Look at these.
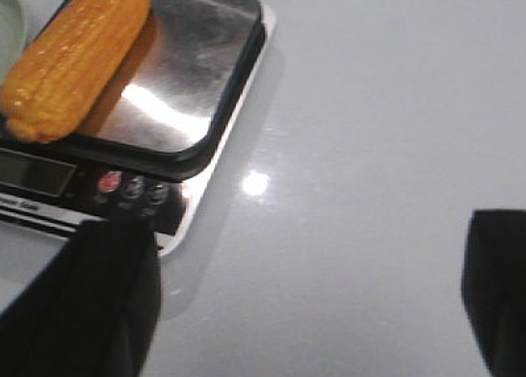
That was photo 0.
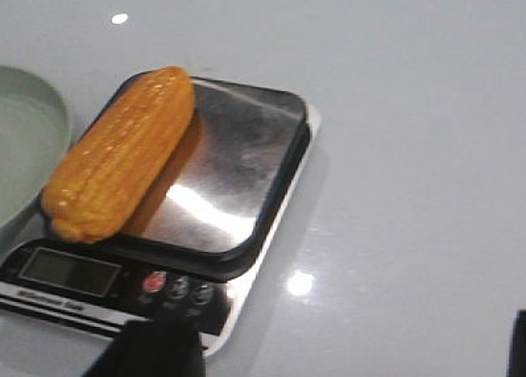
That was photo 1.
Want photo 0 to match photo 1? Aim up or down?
up
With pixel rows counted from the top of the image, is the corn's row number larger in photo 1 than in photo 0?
yes
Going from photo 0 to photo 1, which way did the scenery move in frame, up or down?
down
